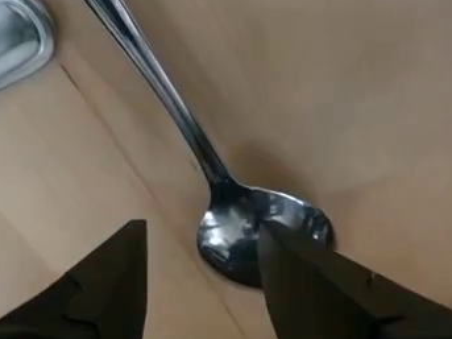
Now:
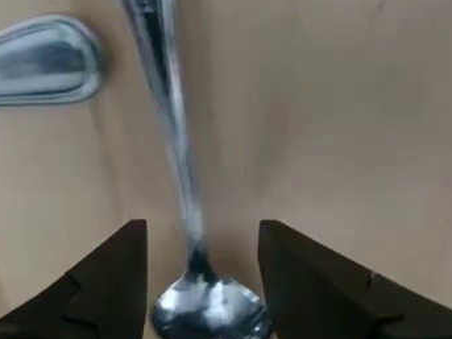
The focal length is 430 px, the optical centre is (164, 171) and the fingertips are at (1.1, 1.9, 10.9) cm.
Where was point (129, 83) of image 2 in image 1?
[81, 27]
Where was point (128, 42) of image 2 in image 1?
out of view
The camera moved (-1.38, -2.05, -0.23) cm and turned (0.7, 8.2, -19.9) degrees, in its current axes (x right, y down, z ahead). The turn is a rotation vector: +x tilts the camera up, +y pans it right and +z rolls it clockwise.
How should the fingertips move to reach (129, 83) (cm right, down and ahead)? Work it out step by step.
Match in image 1: (81, 27)
Lens distortion: small
Without the rotation = (81, 27) rotated by (-0.7, -8.2, 19.9) degrees = (72, -2)
Parallax in y = -2 - 83 = -85 px
Pixels from centre = -2 - 171 = -173 px
Depth = (focal length × move down - pixels from centre × move ahead) / parallax = (430 × (-2.05) - (-173) × (-0.23)) / (-85) = (-881.5 - 39.79) / (-85) = -921.29 / (-85) = 10.8 cm
Right of the camera = (x - centre x) × depth / focal length = (129 - 164) × 10.8 / 430 = -0.9 cm
Down from the camera = (y - centre y) × depth / focal length = (83 - 171) × 10.8 / 430 = -2.2 cm
From the fingertips = (right, down, depth) - fingertips = (-0.9, -2.2, 10.8) - (1.1, 1.9, 10.9) = (-2.0, -4.1, -0.1) cm
Between the fingers? no
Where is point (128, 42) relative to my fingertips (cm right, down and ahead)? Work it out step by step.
Match in image 1: out of view, so can't triangulate
Depth by eye ≈ 10.2 cm
Right of the camera = (x - centre x) × depth / focal length = (128 - 164) × 10.2 / 430 = -0.9 cm
Down from the camera = (y - centre y) × depth / focal length = (42 - 171) × 10.2 / 430 = -3.1 cm
From the fingertips = (right, down, depth) - fingertips = (-0.9, -3.1, 10.2) - (1.1, 1.9, 10.9) = (-2.0, -5.0, -0.7) cm
Between the fingers? no
